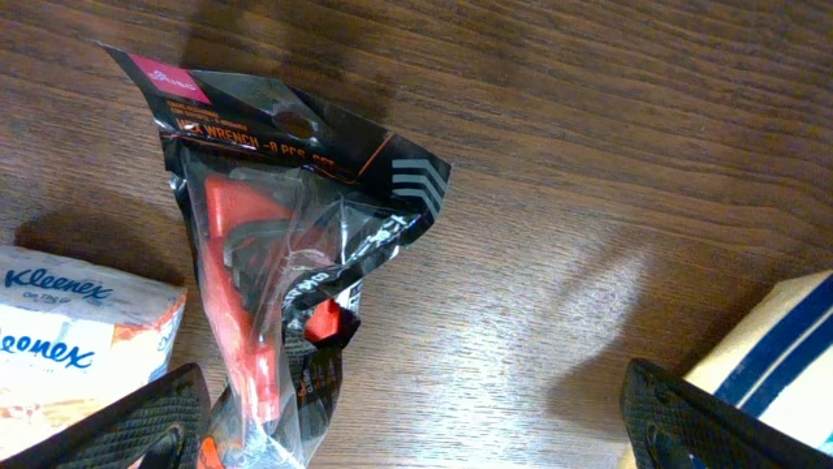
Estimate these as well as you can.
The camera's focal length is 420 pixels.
What's the approach distance from the fingertips to the Kleenex tissue pack at (78, 331)? Answer in a sentence. -> The fingertips would draw level with the Kleenex tissue pack at (78, 331) after a forward move of 0.019 meters.
For alignment with the Kleenex tissue pack at (78, 331), what lateral step should the arm take? Answer in a sentence. -> The horizontal offset in the image from the tool tip to the Kleenex tissue pack at (78, 331) is 0.091 meters left.
